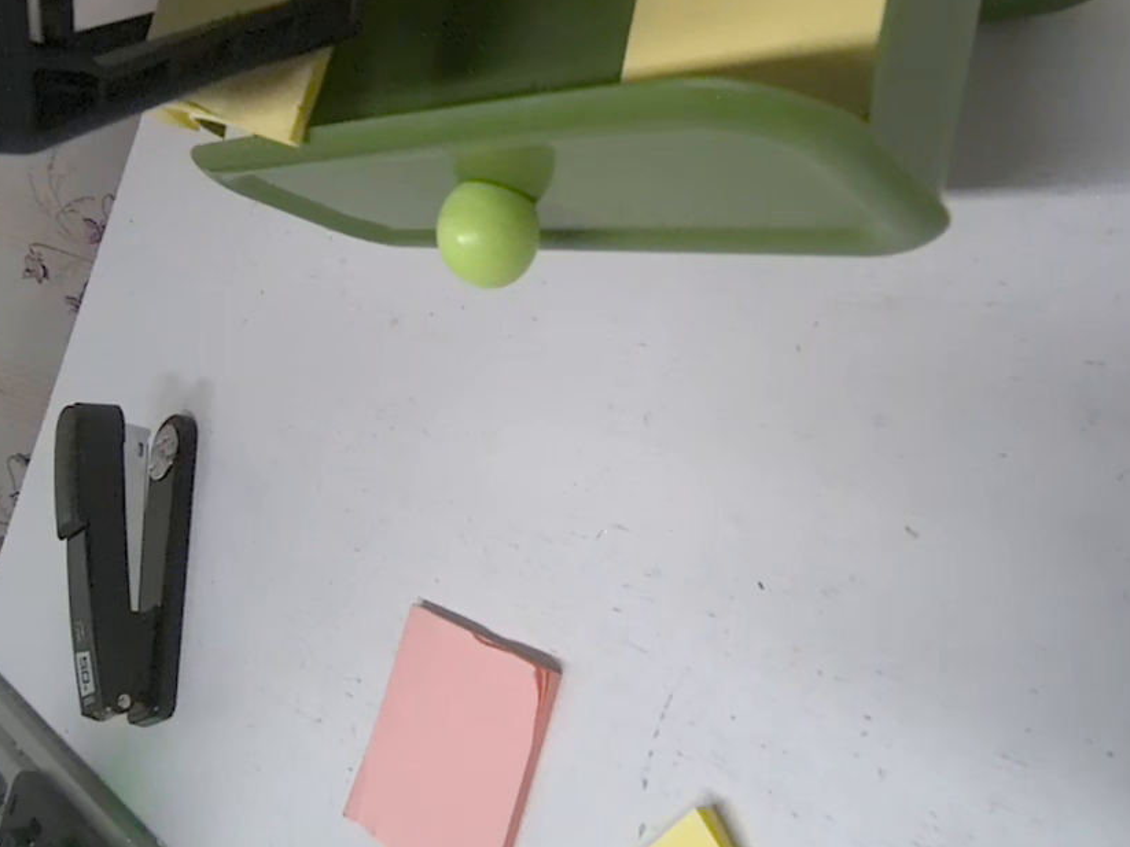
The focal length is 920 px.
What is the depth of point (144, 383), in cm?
53.8
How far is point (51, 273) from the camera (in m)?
0.690
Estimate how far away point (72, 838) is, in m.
0.453
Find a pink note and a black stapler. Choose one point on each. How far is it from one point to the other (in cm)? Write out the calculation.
Pink note: at (446, 770), depth ~ 31.3 cm
Black stapler: at (127, 639), depth ~ 43.8 cm
Gap in the image plane ~ 16.7 cm
Depth gap = 43.8 - 31.3 = 12.5 cm
Distance = sqrt(gap in the image plane**2 + depth gap**2) = sqrt(16.7**2 + 12.5**2) = 20.9 cm
